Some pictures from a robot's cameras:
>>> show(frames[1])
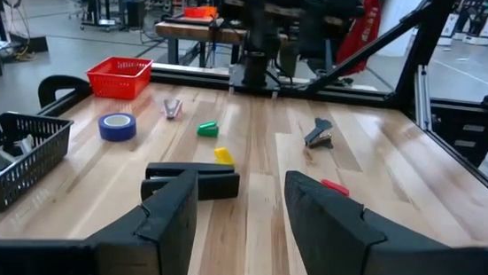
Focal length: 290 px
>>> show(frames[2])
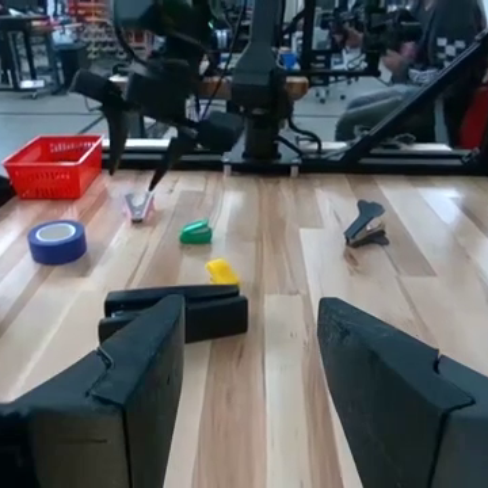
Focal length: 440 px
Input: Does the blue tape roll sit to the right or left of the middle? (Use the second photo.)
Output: Left.
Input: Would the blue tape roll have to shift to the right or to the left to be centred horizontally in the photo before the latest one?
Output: Right.
